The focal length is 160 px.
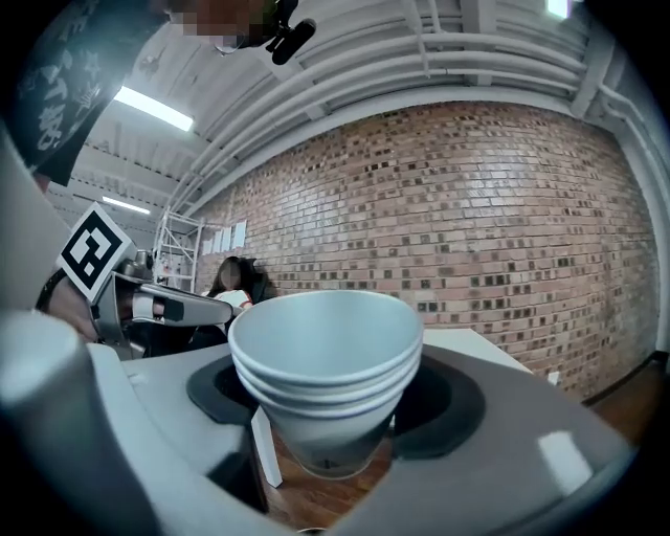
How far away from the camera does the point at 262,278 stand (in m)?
1.08

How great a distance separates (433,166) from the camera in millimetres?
740

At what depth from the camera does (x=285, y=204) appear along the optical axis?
119.7cm

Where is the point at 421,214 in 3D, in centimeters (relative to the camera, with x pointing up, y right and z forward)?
(24.7, 45.3, 74.9)

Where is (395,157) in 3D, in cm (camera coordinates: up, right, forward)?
(64.7, 37.9, 85.2)

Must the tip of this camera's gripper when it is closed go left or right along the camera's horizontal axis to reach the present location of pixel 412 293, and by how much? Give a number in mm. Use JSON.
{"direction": "right", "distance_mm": 390}

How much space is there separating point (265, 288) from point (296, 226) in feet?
1.73

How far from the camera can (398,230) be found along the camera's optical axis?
2.605ft

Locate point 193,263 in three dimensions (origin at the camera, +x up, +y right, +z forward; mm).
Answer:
(-25, -2048, 1873)

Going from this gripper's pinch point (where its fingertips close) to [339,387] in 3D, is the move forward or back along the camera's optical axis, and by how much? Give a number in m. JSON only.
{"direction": "back", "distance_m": 0.060}

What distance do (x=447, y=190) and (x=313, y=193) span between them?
85.0cm

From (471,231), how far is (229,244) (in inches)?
77.45

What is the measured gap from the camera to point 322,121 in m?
1.19

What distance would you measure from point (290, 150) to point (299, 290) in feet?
4.28

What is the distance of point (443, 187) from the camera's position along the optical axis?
27.90 inches

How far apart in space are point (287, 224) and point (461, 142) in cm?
129.4

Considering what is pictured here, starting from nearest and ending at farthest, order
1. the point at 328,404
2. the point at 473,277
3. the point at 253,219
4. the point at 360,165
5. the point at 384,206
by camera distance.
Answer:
1. the point at 328,404
2. the point at 473,277
3. the point at 384,206
4. the point at 360,165
5. the point at 253,219

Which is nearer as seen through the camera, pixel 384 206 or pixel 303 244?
pixel 384 206

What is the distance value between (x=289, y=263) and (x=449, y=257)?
37.83 inches

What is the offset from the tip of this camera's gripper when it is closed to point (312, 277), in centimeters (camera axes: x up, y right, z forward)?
(-4.9, -12.8, 87.9)

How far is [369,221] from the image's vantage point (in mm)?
873

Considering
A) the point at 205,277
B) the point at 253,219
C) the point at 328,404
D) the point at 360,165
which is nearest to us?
the point at 328,404

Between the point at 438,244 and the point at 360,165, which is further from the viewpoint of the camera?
the point at 360,165

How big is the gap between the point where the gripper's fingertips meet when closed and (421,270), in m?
0.75

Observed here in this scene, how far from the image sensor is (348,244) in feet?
2.99

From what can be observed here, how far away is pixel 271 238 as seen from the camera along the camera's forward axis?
1.21 m

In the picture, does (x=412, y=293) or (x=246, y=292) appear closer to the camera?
(x=412, y=293)
